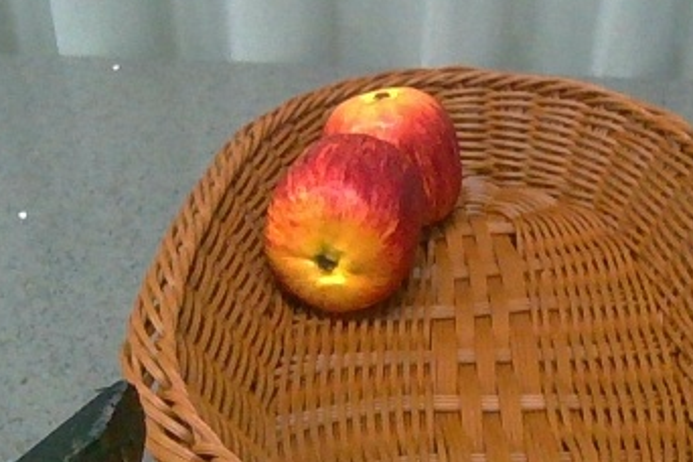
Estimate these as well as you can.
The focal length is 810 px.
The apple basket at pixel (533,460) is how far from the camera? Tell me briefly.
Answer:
It's about 277 millimetres away.
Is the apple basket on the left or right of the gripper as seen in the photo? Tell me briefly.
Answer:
right
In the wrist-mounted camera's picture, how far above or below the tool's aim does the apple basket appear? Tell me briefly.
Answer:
Just 139 millimetres down.
